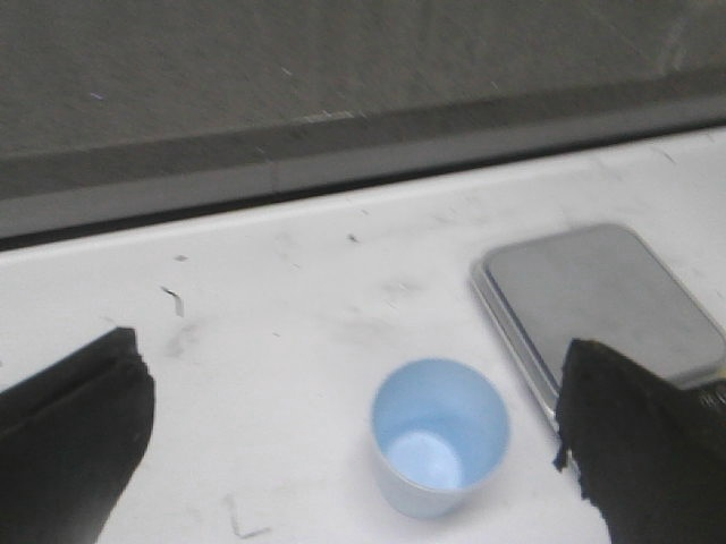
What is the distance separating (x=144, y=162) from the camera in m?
0.447

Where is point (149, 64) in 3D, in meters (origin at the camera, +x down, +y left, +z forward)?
(-0.165, 0.193, 0.505)

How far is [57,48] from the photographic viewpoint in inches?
20.31

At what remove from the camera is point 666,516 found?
72 millimetres

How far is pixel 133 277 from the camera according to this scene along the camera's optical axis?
458 mm

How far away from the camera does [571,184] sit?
1.830 ft

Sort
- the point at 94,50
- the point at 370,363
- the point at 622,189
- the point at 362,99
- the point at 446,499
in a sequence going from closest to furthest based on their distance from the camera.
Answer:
1. the point at 446,499
2. the point at 370,363
3. the point at 362,99
4. the point at 94,50
5. the point at 622,189

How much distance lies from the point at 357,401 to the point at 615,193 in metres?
0.339

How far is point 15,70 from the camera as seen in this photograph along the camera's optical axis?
1.597 ft

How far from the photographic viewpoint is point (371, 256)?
483mm

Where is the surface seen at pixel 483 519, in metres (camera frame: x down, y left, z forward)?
(0.168, -0.074, 0.346)

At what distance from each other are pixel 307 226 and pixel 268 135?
9.1 cm

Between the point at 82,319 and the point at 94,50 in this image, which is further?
the point at 94,50

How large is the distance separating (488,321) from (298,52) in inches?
11.99

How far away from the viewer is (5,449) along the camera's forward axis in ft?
0.206

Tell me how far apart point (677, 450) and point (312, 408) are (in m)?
0.338

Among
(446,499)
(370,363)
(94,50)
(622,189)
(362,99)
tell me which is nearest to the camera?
(446,499)

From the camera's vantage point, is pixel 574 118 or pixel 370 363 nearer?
pixel 370 363

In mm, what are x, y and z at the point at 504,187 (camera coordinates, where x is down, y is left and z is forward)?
(-59, -139, 551)

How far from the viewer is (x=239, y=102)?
470 millimetres

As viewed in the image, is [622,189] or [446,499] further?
[622,189]

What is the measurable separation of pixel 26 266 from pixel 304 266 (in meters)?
0.226

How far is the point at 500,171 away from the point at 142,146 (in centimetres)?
33.8
